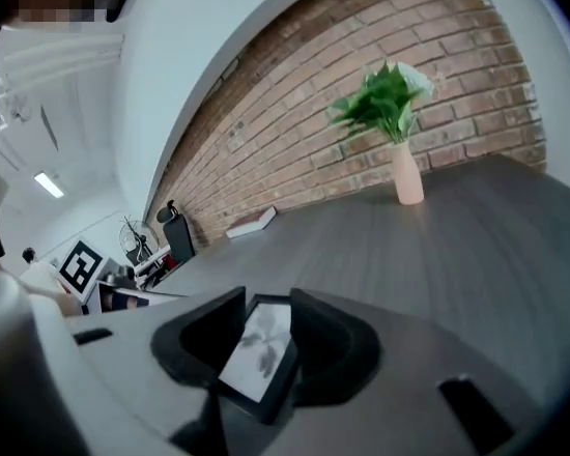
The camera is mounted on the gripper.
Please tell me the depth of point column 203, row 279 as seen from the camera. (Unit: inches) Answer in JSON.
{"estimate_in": 17.3}
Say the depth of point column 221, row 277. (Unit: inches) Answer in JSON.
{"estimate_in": 16.0}
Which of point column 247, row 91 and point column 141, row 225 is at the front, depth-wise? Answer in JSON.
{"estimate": "point column 247, row 91"}
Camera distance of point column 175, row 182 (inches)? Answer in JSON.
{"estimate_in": 45.3}
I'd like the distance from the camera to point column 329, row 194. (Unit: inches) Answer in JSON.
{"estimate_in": 22.6}
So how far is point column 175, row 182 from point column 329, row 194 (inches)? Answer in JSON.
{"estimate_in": 50.7}
